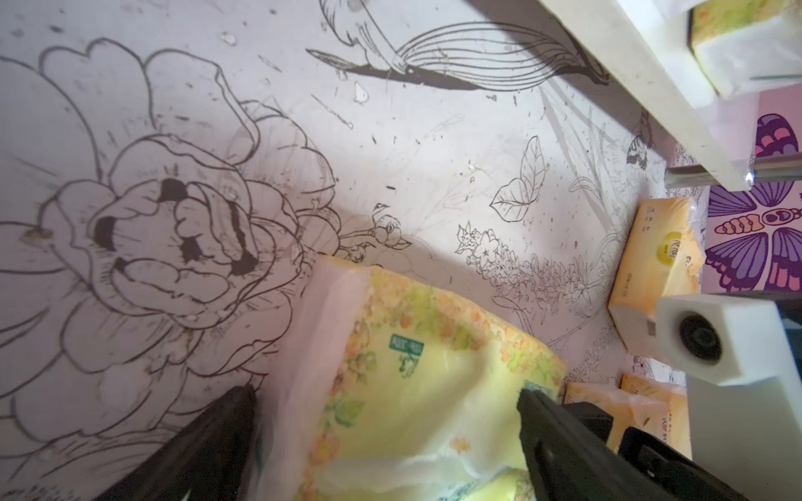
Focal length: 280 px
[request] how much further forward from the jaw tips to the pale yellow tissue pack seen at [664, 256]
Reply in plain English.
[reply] The forward offset of the pale yellow tissue pack seen at [664, 256] from the gripper's fingertips along the gripper's pointing direction is 15.5cm.
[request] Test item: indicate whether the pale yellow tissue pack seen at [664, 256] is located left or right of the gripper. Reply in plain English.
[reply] In the photo, the pale yellow tissue pack seen at [664, 256] is found to the right of the gripper.
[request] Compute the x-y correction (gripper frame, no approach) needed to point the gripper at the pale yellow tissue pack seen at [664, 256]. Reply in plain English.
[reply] The in-plane displacement from the gripper axis to the pale yellow tissue pack seen at [664, 256] amounts to 24.5cm to the right and 3.2cm down.
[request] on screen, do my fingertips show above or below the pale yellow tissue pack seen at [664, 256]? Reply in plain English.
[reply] The fingertips appear below the pale yellow tissue pack seen at [664, 256] in the picture.
